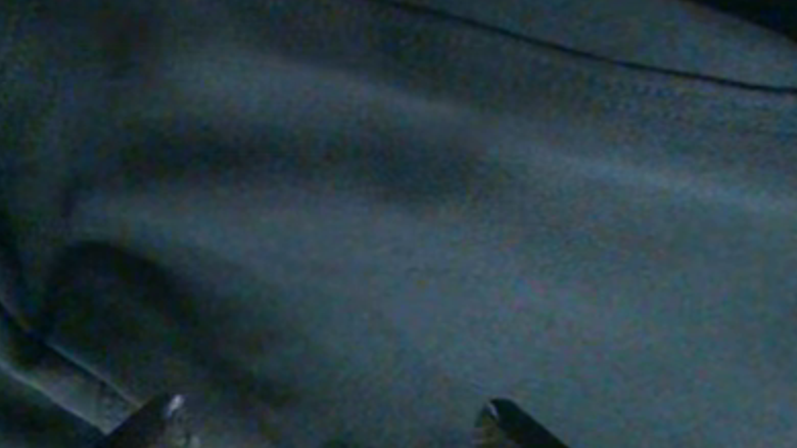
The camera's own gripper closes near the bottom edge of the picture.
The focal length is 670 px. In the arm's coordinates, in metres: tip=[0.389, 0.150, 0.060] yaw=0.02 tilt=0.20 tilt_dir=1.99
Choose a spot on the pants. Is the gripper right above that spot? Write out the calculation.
Pants: at (395, 170)
Going straight down, the gripper lands at: (352, 264)
Gap right in the image ≈ 0.009 m
Gap up in the image ≈ 0.024 m
Image right, in the arm's axes = (cos(yaw), sin(yaw)) = (cos(0.02), sin(0.02)) = (1.000, 0.020)
Image up, in the arm's axes = (-sin(yaw), cos(yaw)) = (-0.020, 1.000)
Move = gap right × image right + gap up × image up = 0.009 × (1.000, 0.020) + 0.024 × (-0.020, 1.000) = (0.009, 0.024) m
Goal = tip + move = (0.389, 0.150) + (0.009, 0.024) = (0.398, 0.174) m
Distance to move = √(0.009² + 0.024²) = 0.026 m
Lined up (within 0.02 m)? 0.026 ≥ 0.02, so no
